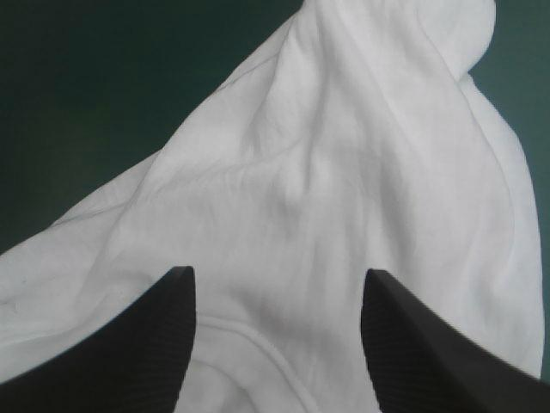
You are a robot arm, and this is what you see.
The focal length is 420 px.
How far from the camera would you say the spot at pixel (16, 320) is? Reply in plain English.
It's about 195 mm away.
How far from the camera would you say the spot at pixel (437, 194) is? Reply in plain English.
It's about 167 mm away.
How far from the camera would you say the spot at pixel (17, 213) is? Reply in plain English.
It's about 230 mm away.
